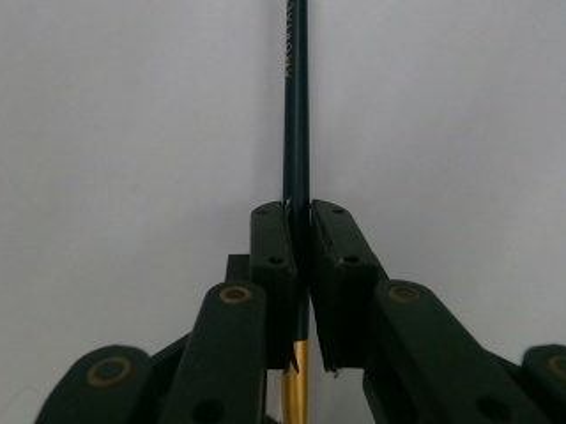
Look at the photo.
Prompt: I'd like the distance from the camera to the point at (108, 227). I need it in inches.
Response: 4.5 in

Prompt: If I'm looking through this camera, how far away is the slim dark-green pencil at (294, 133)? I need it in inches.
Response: 4.0 in

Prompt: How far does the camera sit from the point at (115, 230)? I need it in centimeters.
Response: 11.4 cm

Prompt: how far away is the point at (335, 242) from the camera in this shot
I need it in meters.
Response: 0.078 m

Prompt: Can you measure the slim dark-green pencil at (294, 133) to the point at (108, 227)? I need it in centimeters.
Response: 6.3 cm

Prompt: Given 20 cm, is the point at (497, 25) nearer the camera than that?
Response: Yep

